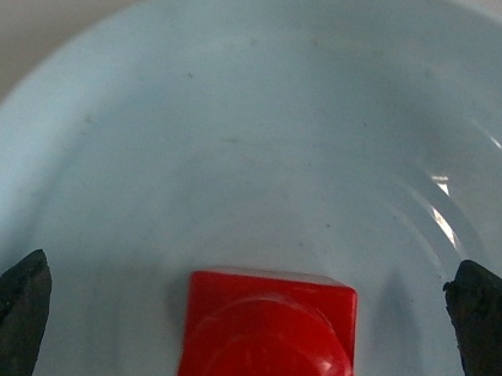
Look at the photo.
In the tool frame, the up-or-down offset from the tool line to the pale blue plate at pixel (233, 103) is 1.7 centimeters up.
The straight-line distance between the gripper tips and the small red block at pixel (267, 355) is 2.8 centimeters.
